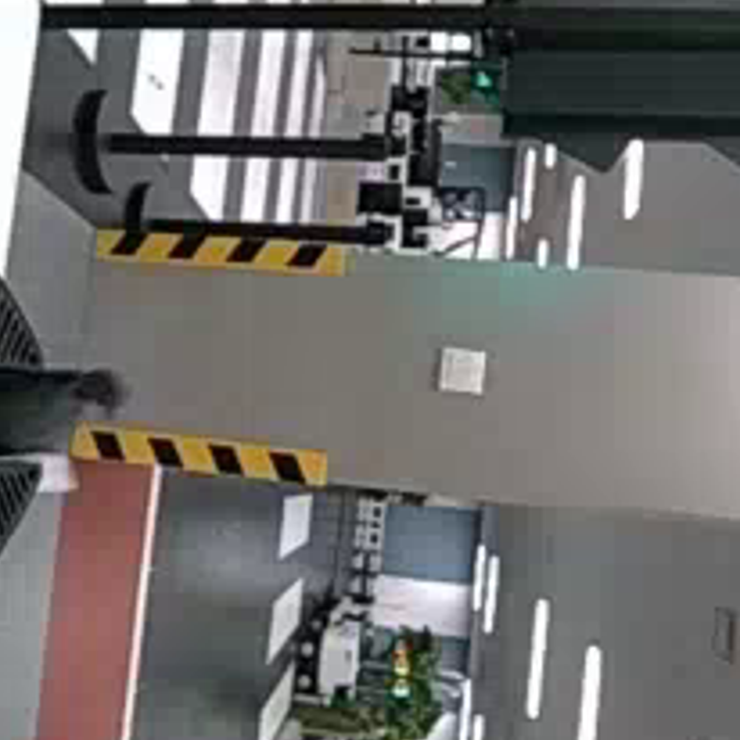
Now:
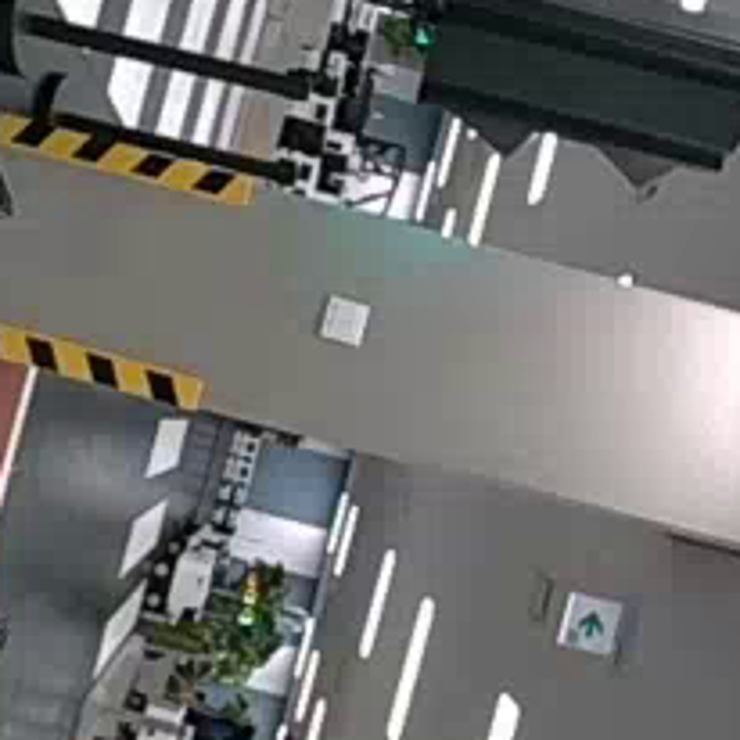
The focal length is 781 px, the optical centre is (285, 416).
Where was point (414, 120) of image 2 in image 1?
[488, 161]
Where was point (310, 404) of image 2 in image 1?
[440, 461]
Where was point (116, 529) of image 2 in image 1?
[258, 615]
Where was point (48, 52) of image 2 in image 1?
[131, 165]
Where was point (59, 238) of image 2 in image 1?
[166, 338]
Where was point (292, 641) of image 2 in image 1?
[452, 707]
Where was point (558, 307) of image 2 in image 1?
[691, 317]
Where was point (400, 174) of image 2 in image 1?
[483, 216]
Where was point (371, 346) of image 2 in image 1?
[495, 393]
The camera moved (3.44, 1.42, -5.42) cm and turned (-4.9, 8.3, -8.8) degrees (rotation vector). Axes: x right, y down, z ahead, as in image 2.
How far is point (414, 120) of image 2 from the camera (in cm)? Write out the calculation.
In image 1: (488, 161)
Lens distortion: small
Without the rotation = (488, 161) rotated by (4.9, -8.3, 8.8) degrees = (417, 120)
Parallax in x = 417 - 414 = 3 px, too small to triangulate
Estimated depth ≈ 790.6 cm
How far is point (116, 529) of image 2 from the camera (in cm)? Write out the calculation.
In image 1: (258, 615)
Lens distortion: small
Without the rotation = (258, 615) rotated by (4.9, -8.3, 8.8) degrees = (120, 533)
Parallax in x = 120 - 116 = 4 px, too small to triangulate
Estimated depth ≈ 496.9 cm
